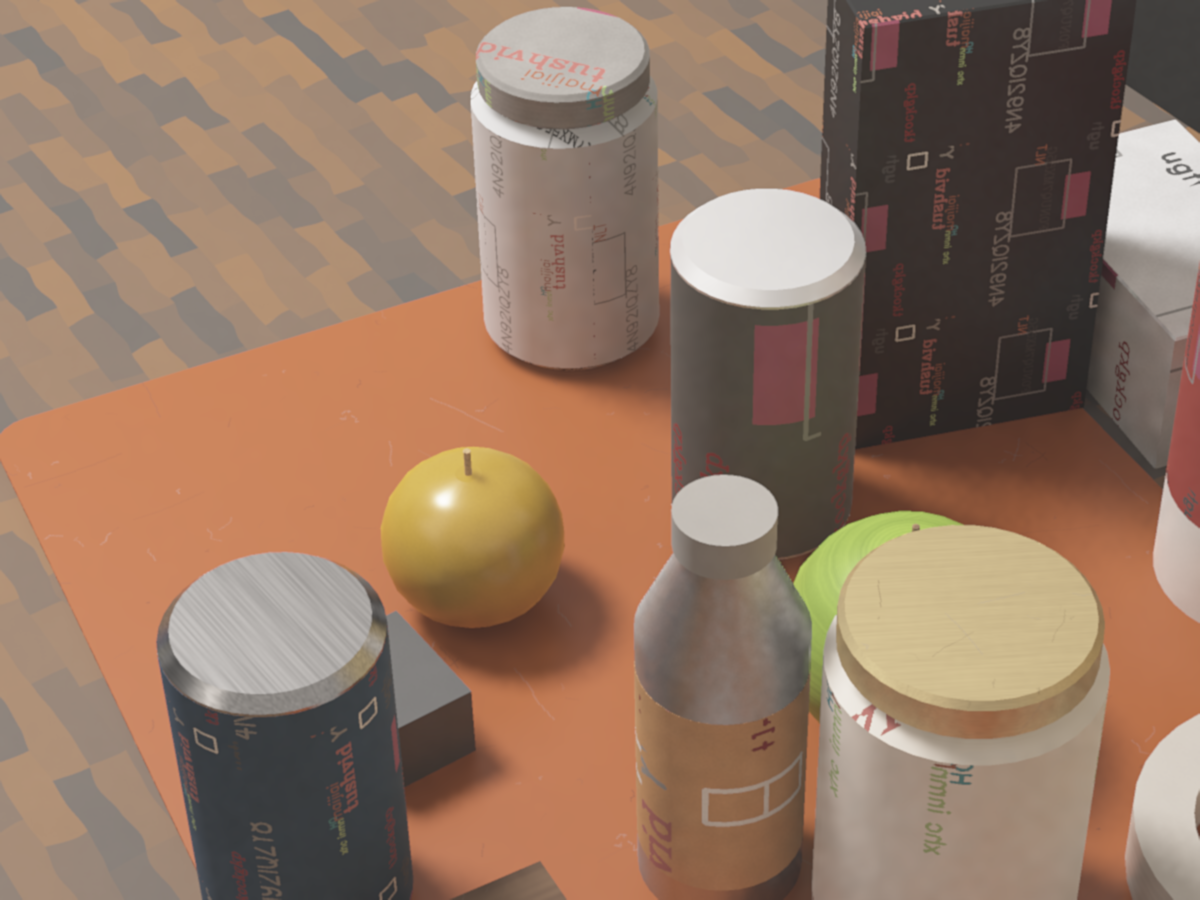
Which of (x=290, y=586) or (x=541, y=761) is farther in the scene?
(x=541, y=761)

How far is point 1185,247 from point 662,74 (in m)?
0.301

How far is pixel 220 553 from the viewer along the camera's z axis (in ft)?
3.125

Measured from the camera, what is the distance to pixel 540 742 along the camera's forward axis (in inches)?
34.58

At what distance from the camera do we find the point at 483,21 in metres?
1.231

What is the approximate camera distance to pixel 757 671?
2.466 feet

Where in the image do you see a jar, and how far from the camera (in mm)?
(959, 722), 714 mm

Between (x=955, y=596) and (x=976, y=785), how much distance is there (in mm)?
54

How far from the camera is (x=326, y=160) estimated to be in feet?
3.760

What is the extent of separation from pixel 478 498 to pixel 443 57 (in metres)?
0.379

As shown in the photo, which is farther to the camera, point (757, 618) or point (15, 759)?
point (15, 759)

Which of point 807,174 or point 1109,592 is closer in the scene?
point 1109,592

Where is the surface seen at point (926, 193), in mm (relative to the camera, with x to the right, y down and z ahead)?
(114, -90, 918)

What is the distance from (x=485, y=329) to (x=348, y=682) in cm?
33.5

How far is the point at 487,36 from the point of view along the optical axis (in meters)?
0.975

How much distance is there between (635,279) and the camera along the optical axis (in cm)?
100.6

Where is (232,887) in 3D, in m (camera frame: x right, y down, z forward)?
(-0.110, 0.130, 0.783)

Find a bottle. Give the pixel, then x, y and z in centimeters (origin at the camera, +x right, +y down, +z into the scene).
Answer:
(721, 703), at (3.5, 7.3, 75.5)

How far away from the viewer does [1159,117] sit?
115.8 centimetres
